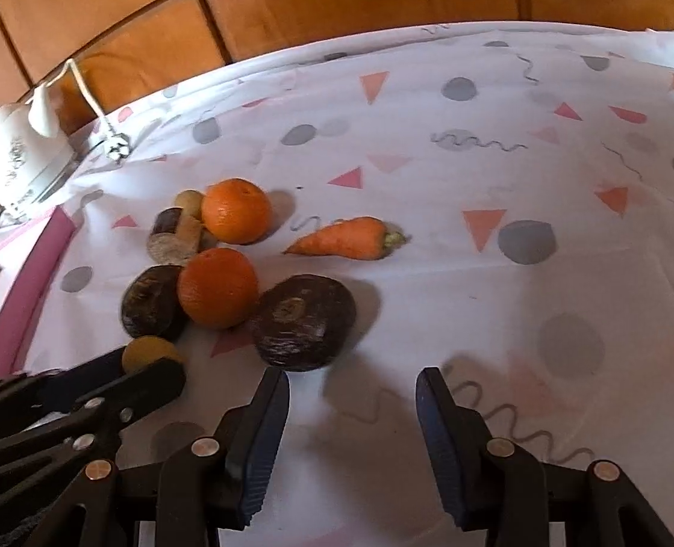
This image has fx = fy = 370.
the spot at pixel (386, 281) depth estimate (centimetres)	16.7
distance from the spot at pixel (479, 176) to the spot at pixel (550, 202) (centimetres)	4.6
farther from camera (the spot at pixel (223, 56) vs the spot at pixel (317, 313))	spot at pixel (223, 56)
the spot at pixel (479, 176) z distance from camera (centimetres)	20.1
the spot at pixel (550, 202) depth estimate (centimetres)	17.3
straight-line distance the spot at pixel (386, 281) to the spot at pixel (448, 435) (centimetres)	9.3
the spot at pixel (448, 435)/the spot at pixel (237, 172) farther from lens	spot at pixel (237, 172)
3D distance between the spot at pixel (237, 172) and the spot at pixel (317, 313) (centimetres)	17.5
